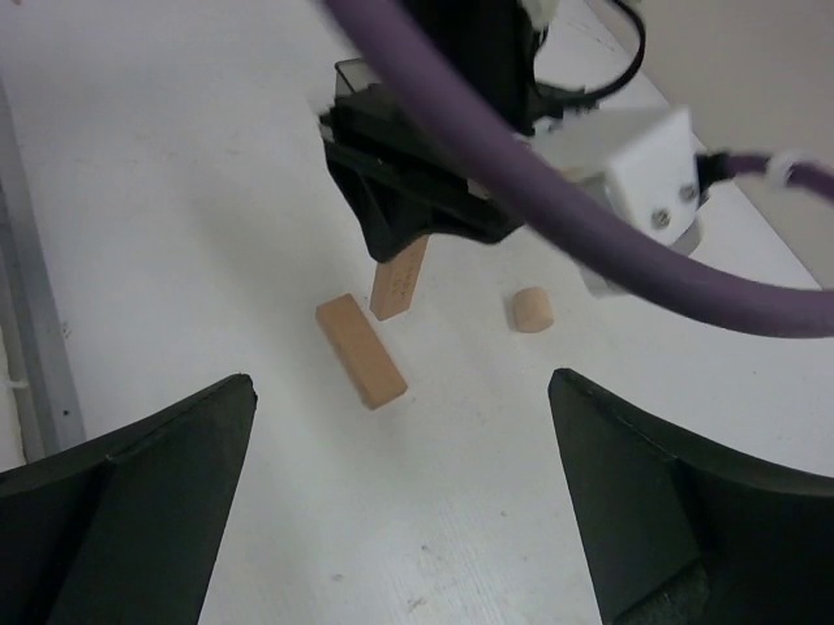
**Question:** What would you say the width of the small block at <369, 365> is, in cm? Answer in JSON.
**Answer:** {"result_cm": 3.3}

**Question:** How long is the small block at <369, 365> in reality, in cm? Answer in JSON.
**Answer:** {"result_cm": 8.9}

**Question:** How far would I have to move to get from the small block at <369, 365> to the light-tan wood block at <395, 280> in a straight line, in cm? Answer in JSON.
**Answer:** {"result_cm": 9.1}

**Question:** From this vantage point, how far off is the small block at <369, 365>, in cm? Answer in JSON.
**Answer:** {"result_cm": 38.2}

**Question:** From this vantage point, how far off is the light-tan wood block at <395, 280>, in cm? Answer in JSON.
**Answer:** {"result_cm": 31.5}

